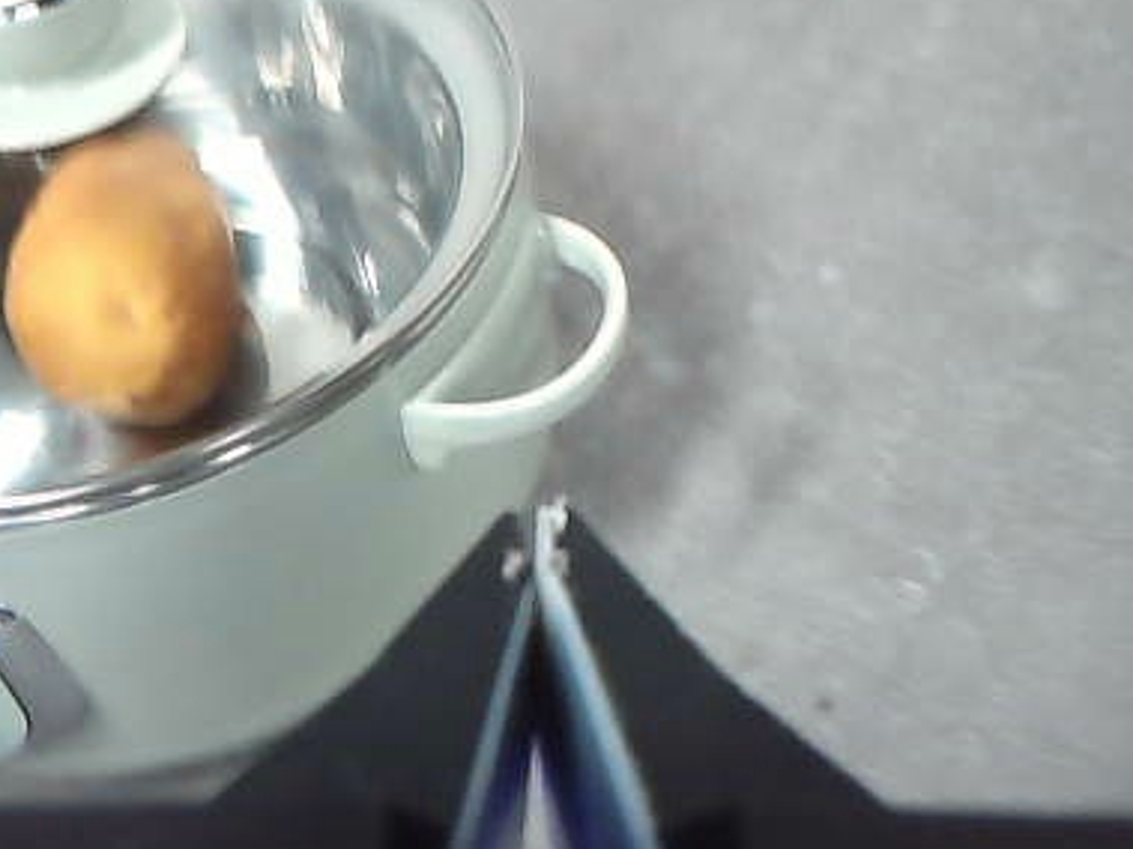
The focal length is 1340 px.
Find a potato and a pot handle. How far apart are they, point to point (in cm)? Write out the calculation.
Potato: pixel (127, 288), depth ≈ 37.2 cm
Pot handle: pixel (437, 425), depth ≈ 31.2 cm
Gap in the image plane ≈ 9.6 cm
Depth gap = 37.2 − 31.2 = 6.0 cm
Straight-line distance = √(gap in the image plane² + depth gap²) = √(9.6² + 6.0²) = 11.3 cm
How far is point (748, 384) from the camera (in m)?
0.462
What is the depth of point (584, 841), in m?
0.097
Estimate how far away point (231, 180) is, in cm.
45.7
